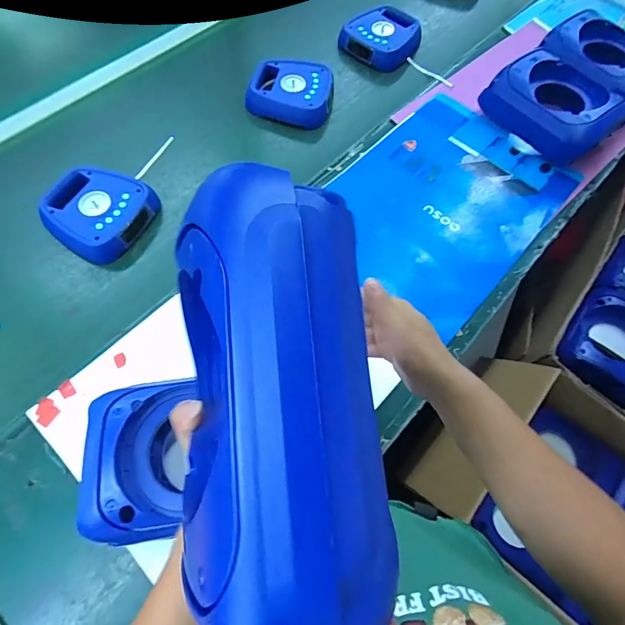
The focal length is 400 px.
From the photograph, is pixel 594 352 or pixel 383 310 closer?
pixel 383 310

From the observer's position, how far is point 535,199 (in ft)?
2.377

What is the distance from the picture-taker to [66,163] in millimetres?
868

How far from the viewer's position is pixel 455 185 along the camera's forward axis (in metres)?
0.748

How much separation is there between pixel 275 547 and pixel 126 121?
101.4cm

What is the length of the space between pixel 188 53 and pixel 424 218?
2.201 ft

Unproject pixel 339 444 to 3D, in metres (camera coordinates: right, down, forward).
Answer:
(0.012, 0.060, 0.189)

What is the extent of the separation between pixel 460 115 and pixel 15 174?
0.914 meters

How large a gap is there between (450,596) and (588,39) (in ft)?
3.167

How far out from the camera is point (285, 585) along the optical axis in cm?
17.0

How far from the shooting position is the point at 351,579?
0.180 metres

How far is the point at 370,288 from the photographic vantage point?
359mm

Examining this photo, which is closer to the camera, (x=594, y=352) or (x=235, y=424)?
(x=235, y=424)

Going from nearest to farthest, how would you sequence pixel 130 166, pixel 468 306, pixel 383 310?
1. pixel 383 310
2. pixel 468 306
3. pixel 130 166

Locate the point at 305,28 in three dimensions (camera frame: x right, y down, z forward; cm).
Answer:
(-1.6, -65.8, 89.5)

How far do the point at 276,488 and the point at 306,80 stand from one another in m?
0.809

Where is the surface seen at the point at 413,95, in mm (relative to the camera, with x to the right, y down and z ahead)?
(208, -447, 809)

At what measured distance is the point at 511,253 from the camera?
26.60 inches

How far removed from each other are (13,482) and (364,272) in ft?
1.901

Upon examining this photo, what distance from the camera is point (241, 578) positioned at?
0.176 meters

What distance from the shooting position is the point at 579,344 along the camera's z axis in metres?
0.873

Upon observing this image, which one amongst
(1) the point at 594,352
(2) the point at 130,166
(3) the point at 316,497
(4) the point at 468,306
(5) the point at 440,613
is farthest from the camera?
(2) the point at 130,166

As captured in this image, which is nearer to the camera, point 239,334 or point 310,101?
point 239,334
